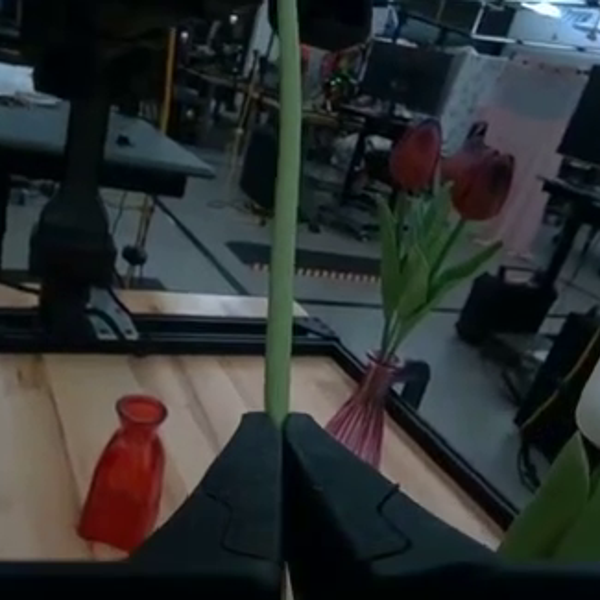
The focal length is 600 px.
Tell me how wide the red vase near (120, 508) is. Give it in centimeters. 4.8
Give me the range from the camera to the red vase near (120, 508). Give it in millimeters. 432
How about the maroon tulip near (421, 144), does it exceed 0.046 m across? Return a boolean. False
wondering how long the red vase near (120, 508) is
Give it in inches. 4.4
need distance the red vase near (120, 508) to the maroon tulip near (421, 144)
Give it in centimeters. 33.4
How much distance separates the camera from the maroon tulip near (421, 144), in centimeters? 41.8
